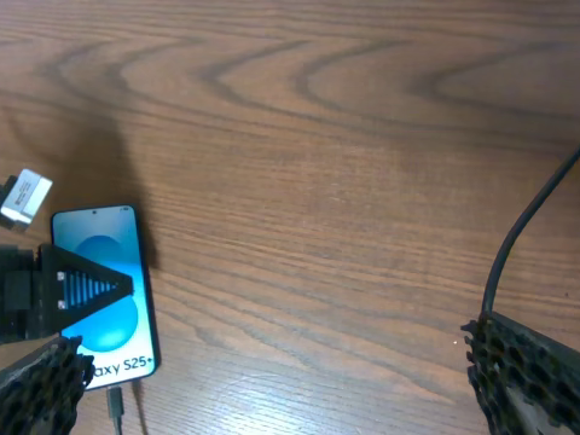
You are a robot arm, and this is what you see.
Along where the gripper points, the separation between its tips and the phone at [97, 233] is 0.25 meters.
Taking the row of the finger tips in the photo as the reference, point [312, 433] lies below it.
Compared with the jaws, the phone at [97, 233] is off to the left.
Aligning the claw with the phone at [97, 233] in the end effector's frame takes 0.15 meters to the left and 0.09 meters down.
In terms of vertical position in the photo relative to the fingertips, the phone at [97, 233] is further up.
